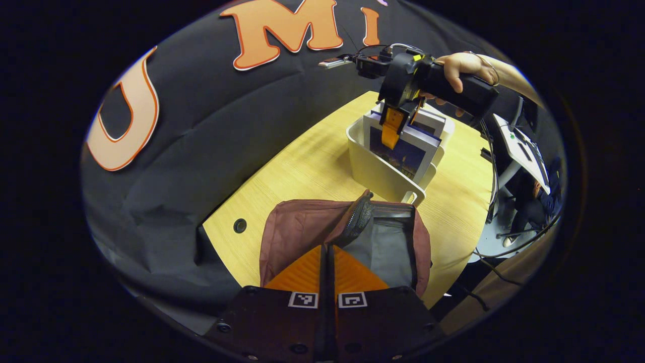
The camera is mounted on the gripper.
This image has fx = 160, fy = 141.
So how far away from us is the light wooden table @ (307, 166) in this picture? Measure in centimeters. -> 54.6 cm
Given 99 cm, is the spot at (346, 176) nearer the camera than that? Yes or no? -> yes
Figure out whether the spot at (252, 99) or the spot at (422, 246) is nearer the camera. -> the spot at (422, 246)
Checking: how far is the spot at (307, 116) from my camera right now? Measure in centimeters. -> 56.3 cm
